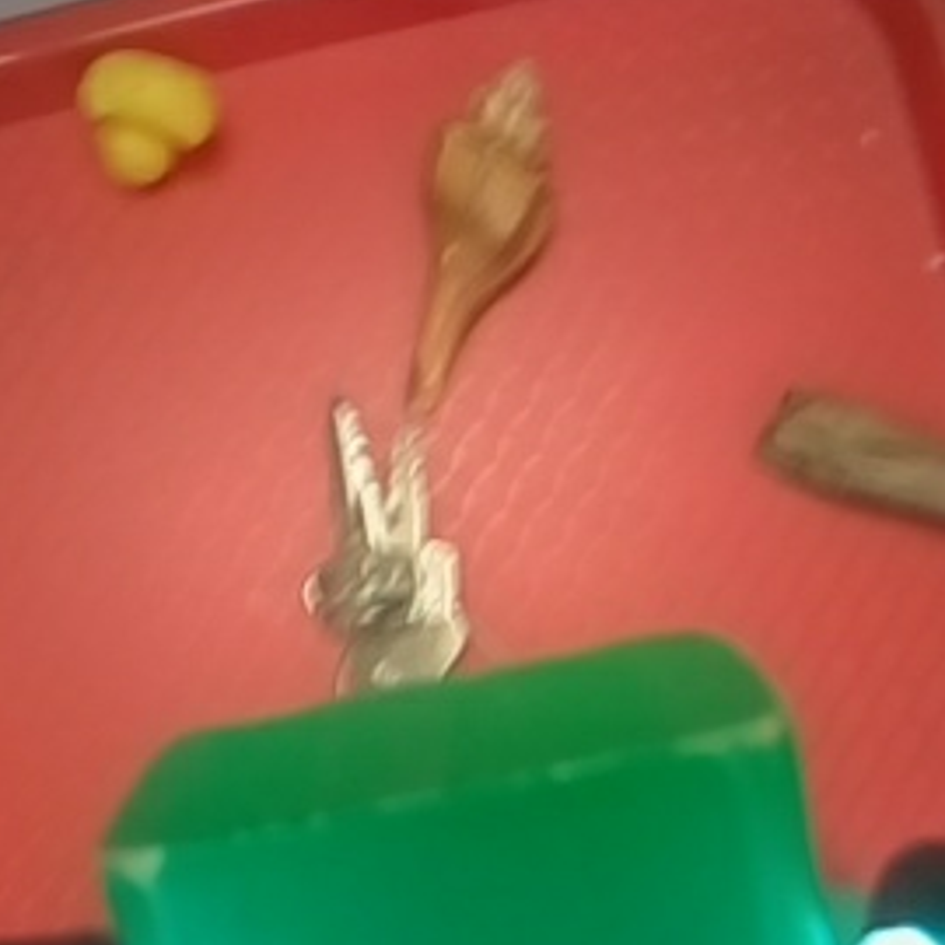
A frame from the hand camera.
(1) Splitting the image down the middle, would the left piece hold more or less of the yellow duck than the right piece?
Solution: More
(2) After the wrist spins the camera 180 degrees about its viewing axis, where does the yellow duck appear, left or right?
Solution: Right
